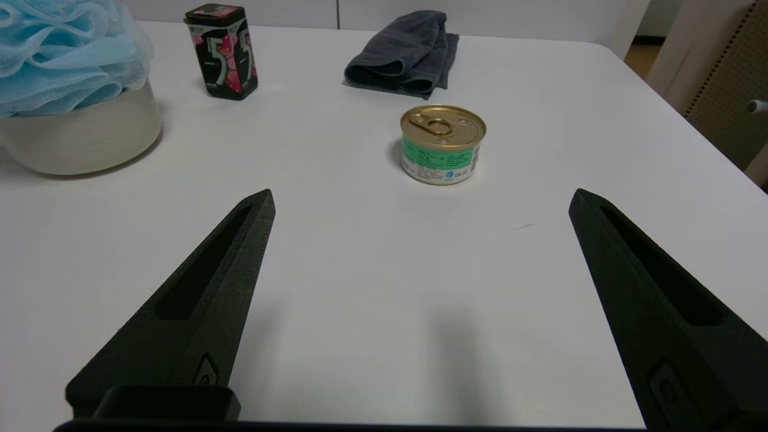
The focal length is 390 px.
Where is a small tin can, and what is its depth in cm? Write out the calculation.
Pixel: (444, 129)
Edge pixels: (402, 144), (479, 144)
Apparent size = 479 - 402 = 77 px
True size ≈ 6.0 cm
Distance = focal length × true size / apparent size = 390 × 6.0 / 77 = 30.4 cm
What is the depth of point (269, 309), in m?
0.22
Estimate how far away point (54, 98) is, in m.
0.25
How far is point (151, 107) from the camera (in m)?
0.32
